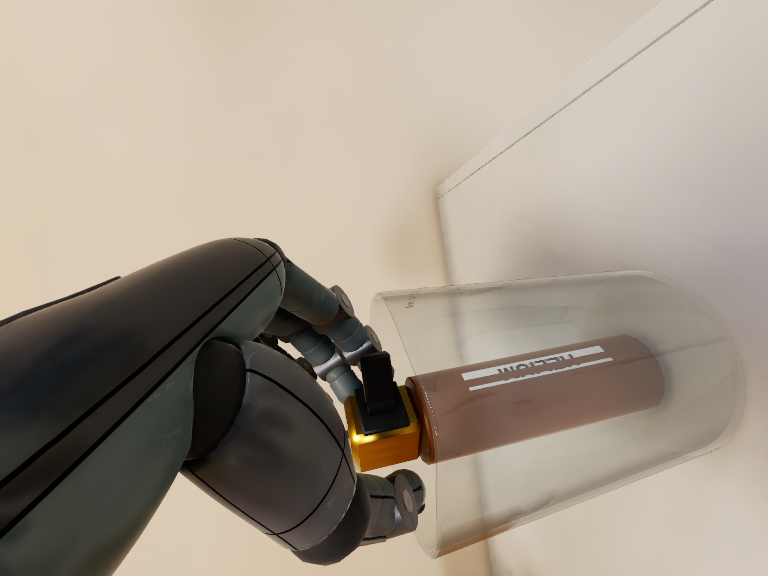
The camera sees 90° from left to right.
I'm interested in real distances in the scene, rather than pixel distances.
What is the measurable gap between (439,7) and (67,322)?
58.8cm

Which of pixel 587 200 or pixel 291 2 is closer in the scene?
pixel 587 200

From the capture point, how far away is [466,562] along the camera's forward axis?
0.504 m

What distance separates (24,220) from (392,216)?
40.8 cm

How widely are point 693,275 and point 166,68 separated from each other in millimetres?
536

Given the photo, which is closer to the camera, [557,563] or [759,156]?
[759,156]

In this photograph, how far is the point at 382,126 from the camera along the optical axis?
48.6 centimetres

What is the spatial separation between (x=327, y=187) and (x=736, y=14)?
1.268 ft

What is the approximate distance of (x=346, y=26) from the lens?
479 millimetres

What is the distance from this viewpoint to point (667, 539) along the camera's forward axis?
21.8 centimetres

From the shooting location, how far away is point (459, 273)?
0.462 m

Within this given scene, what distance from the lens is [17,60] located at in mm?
413

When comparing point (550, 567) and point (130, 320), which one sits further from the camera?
point (550, 567)

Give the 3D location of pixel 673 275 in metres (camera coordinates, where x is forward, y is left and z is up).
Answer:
(0.190, -0.144, 0.006)

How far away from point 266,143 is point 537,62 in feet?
1.264

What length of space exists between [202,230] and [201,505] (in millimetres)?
321

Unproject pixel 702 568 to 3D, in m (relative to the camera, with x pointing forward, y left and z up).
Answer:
(0.199, -0.166, -0.146)

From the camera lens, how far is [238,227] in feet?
1.489

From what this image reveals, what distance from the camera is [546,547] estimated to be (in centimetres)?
35.6

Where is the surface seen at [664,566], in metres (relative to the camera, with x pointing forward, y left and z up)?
(0.223, -0.164, -0.163)

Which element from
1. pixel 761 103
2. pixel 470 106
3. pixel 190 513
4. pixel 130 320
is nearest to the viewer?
pixel 130 320

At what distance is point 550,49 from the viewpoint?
53.0cm

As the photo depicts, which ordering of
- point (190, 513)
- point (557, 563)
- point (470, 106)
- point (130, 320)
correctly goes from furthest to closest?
point (470, 106) → point (190, 513) → point (557, 563) → point (130, 320)
